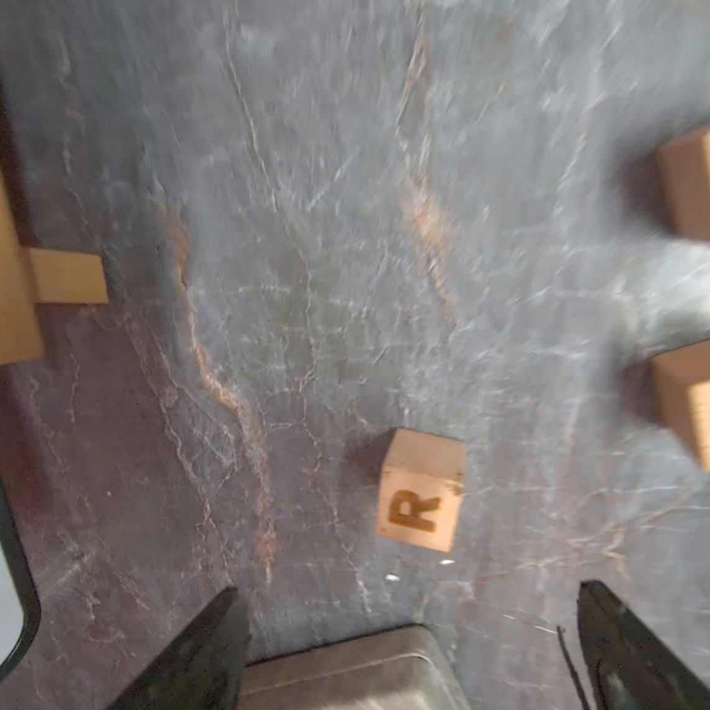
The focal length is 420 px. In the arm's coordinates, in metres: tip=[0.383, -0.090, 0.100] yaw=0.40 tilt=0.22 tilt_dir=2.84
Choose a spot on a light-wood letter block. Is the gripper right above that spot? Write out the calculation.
Light-wood letter block: at (423, 475)
Going straight down, the gripper lands at: (446, 424)
Gap right in the image ≈ -0.005 m
Gap up in the image ≈ -0.005 m
Image right, in the arm's axes = (cos(yaw), sin(yaw)) = (cos(0.40), sin(0.40)) = (0.921, 0.389)
Image up, in the arm's axes = (-sin(yaw), cos(yaw)) = (-0.389, 0.921)
Move = gap right * image right + gap up * image up = -0.005 * (0.921, 0.389) + (-0.005) * (-0.389, 0.921) = (-0.003, -0.007) m
Goal = tip + move = (0.383, -0.090) + (-0.003, -0.007) = (0.380, -0.097) m
Length of the move = sqrt((-0.003)^2 + (-0.007)^2) = 0.008 m
Lined up (within 0.02 m)? 0.008 < 0.02, so yes
